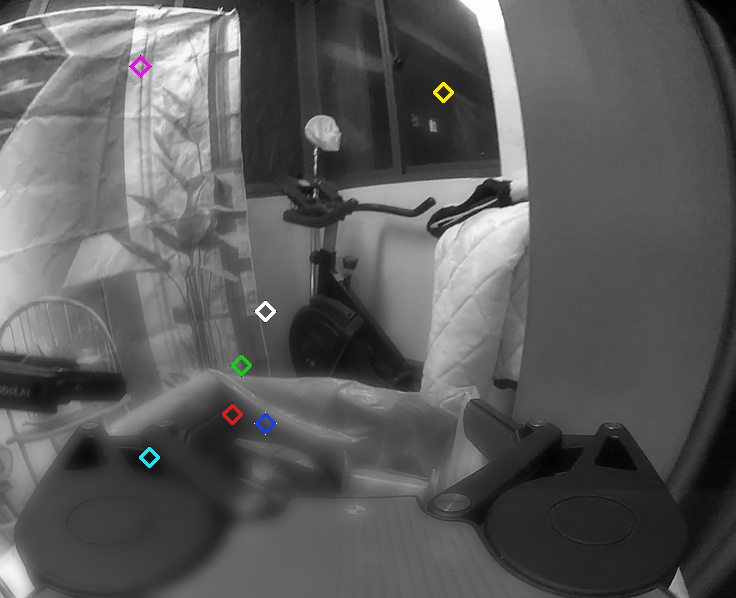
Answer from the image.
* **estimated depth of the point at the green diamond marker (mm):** 1114
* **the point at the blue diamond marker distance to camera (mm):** 357
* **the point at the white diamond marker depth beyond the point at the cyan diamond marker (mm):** 1453
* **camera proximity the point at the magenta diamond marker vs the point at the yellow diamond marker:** point at the magenta diamond marker
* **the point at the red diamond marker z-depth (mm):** 113
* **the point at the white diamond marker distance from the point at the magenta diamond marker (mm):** 1153
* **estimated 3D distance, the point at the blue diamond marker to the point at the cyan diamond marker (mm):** 298
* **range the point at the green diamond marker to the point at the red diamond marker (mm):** 1065
